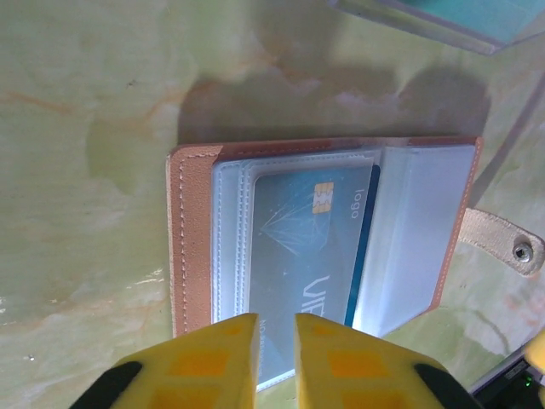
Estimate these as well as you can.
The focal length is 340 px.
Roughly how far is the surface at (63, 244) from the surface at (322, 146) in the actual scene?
approx 87 millimeters
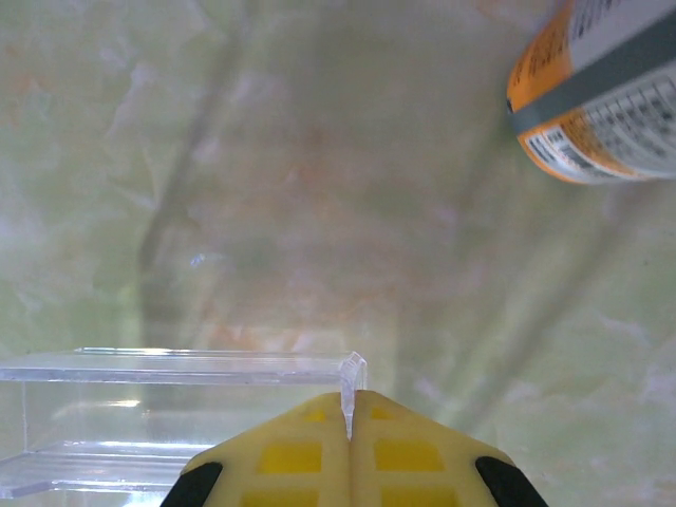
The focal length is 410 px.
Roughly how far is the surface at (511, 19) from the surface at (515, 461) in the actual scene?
approx 154 millimeters
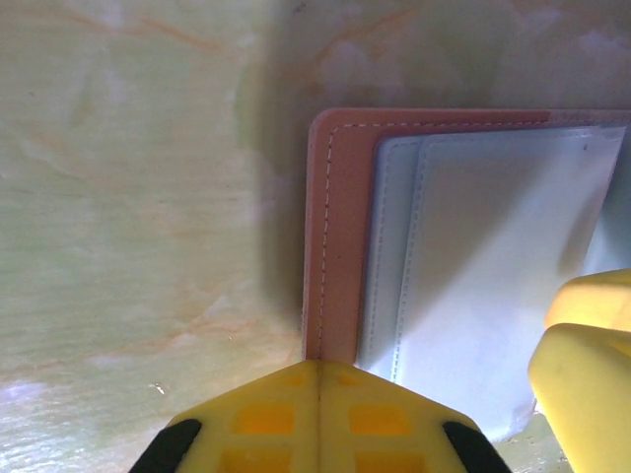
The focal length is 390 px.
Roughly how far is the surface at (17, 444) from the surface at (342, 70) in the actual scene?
approx 99 millimeters
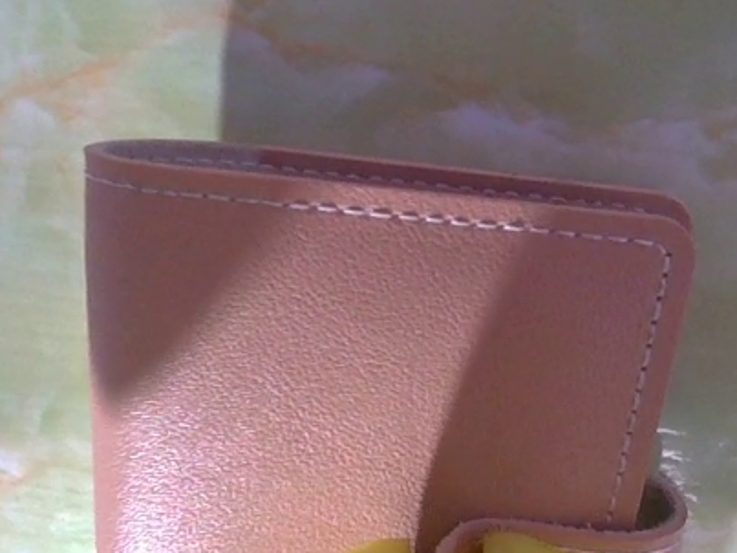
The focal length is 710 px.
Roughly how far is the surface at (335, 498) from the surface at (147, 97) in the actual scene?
approx 61 millimeters
